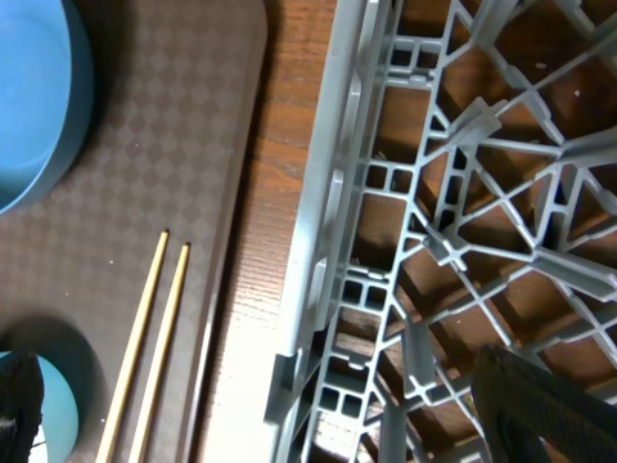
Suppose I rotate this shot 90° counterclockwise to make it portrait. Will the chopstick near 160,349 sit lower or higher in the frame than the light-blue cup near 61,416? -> higher
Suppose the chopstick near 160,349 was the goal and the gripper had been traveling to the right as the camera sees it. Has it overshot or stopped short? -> overshot
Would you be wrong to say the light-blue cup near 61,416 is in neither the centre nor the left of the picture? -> yes
